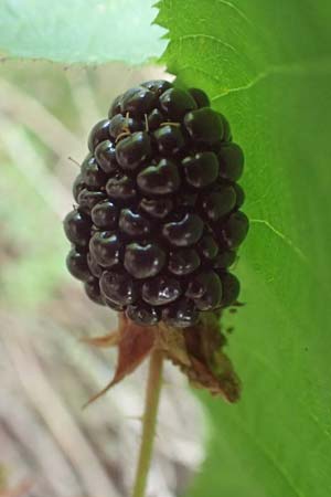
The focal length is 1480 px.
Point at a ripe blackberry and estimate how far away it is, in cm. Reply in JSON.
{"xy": [159, 207], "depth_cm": 13.8}
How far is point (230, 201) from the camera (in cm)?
13.8
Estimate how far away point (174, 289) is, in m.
0.14
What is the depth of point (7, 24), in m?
0.17
